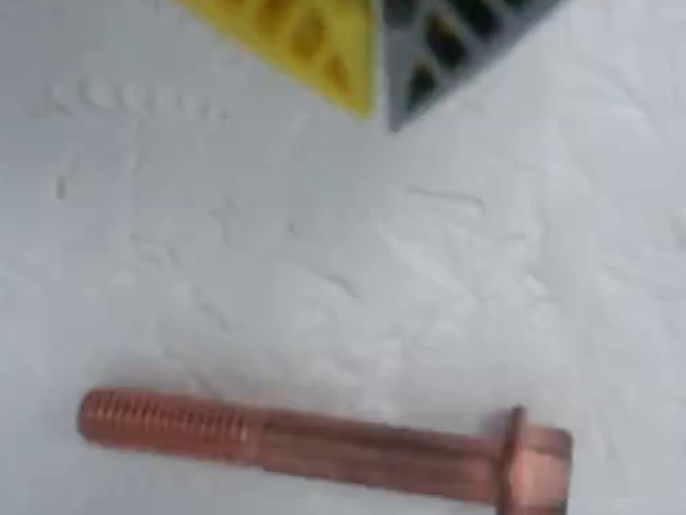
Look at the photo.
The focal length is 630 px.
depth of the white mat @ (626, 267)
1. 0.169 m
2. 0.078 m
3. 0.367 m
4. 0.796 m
1. 0.169 m
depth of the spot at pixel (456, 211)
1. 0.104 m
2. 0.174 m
2. 0.174 m
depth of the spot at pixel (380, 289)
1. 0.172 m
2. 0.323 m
1. 0.172 m
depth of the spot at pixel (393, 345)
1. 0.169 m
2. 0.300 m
1. 0.169 m
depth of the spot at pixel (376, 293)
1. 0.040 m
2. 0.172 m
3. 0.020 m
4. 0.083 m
2. 0.172 m
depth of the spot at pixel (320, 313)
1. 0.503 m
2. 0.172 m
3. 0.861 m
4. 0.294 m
2. 0.172 m
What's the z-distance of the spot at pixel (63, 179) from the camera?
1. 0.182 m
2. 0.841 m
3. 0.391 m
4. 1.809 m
1. 0.182 m
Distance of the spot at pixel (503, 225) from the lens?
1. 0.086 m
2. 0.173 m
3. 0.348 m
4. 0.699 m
2. 0.173 m
